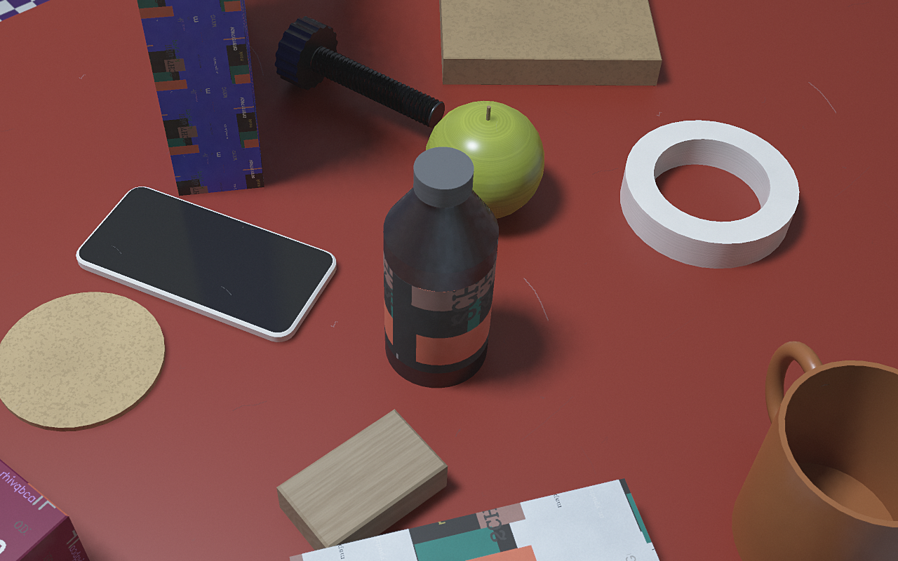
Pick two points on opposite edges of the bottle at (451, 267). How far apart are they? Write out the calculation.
Real span: about 5.9 cm
Endpoints: (384, 267), (495, 267)
Apparent span = 495 - 384 = 111 px
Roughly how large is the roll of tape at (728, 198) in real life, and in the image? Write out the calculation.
Real span: about 11.0 cm
Endpoints: (624, 176), (793, 212)
Apparent span = sqrt((793 - 624)^2 + (212 - 176)^2) = 173 px
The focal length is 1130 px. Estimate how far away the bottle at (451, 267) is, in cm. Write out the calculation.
Depth = focal length * real span / apparent span = 1130 * 5.9 / 111 = 60.1 cm
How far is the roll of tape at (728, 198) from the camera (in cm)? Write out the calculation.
Depth = focal length * real span / apparent span = 1130 * 11.0 / 173 = 71.8 cm
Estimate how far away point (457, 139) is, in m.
0.698
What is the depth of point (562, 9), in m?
0.850
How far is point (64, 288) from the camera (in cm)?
69.6
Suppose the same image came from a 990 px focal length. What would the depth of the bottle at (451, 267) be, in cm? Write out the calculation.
Depth = focal length * real span / apparent span = 990 * 5.9 / 111 = 52.6 cm
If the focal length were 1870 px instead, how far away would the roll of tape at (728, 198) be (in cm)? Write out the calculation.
Depth = focal length * real span / apparent span = 1870 * 11.0 / 173 = 118.9 cm
